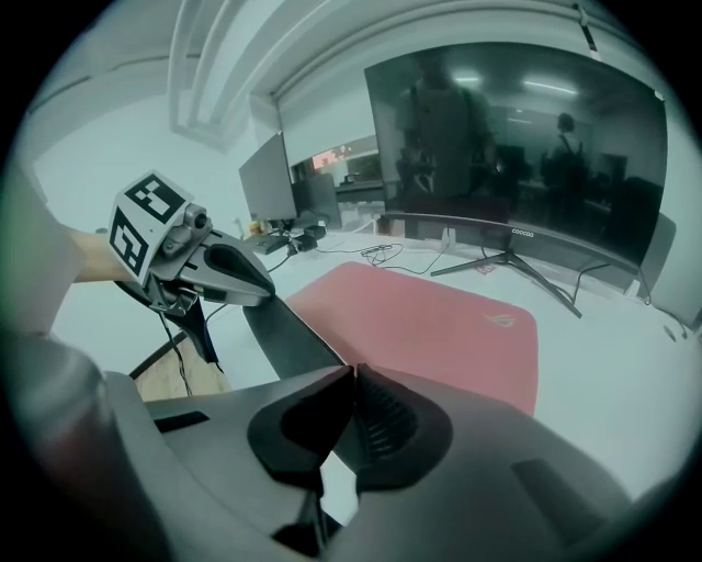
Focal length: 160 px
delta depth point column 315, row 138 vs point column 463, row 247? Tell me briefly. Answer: By about 41.9 cm.
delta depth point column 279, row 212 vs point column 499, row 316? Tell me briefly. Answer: By about 54.0 cm.
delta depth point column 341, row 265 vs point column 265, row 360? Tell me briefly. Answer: By about 22.7 cm.
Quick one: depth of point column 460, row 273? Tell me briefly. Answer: Depth: 33.7 cm.
